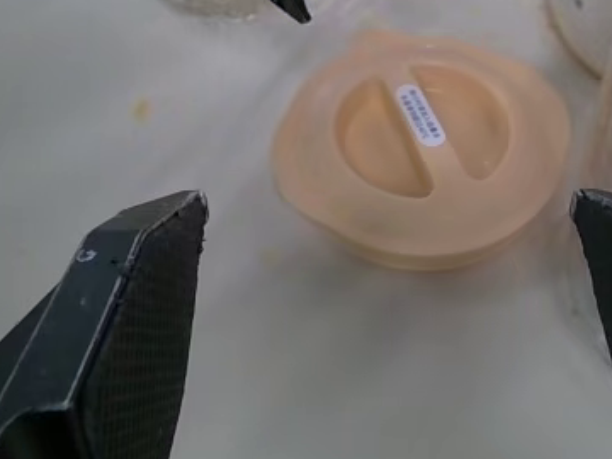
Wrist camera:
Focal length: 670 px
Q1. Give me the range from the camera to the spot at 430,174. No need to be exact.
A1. Somewhere near 11 inches.

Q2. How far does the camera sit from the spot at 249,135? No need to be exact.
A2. Roughly 14 inches from the viewpoint.

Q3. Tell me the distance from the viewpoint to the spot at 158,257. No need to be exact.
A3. Approximately 3 inches.

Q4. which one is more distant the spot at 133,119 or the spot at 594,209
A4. Looks like the spot at 133,119.

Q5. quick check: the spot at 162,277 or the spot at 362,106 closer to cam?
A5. That would be the spot at 162,277.

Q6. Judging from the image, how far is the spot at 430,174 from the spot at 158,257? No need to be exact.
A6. Around 9 inches, point to point.

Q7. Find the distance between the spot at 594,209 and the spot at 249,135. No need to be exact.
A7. About 10 inches, straight-line.

